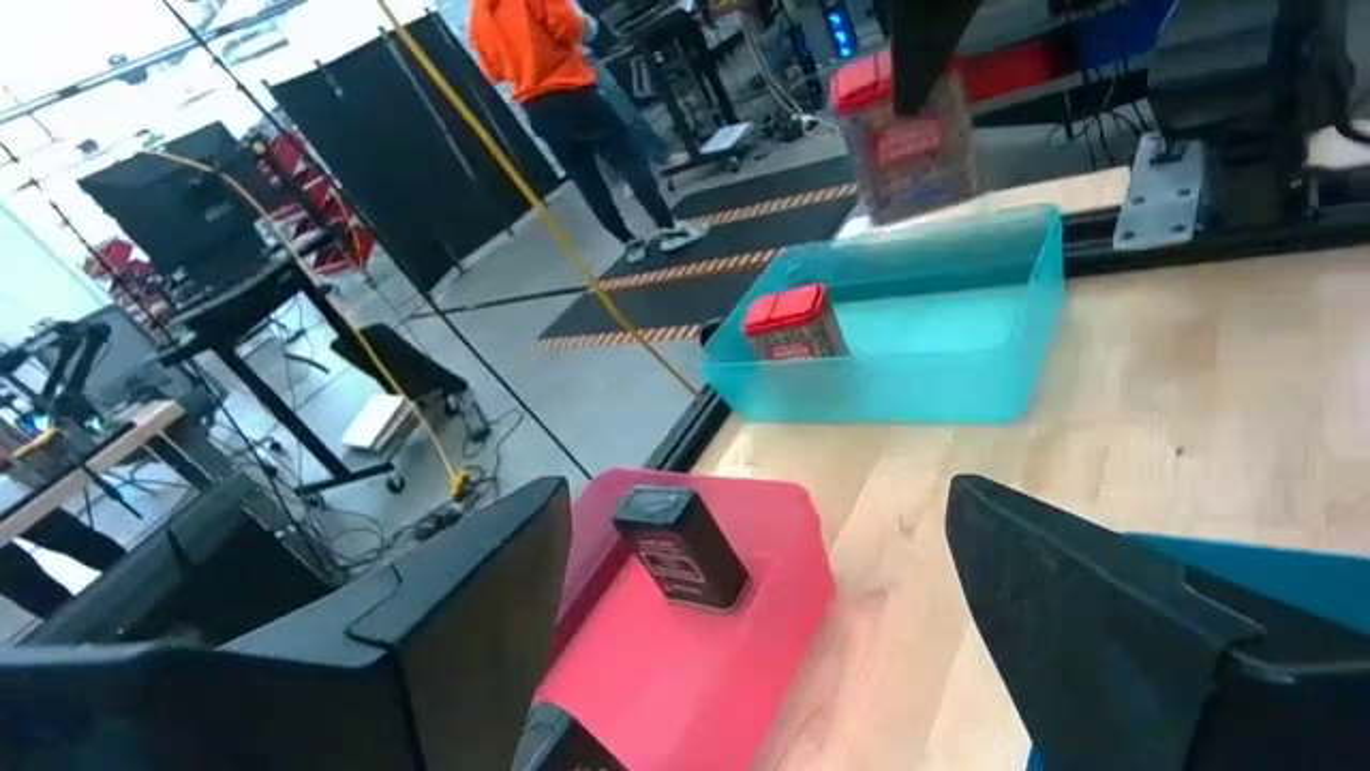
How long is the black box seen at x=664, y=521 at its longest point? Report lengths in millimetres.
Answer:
95
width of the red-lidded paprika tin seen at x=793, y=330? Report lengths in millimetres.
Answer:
71
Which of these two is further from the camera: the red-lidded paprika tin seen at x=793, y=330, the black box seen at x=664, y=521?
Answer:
red-lidded paprika tin
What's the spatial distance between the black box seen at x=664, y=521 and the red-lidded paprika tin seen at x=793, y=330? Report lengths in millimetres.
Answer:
207
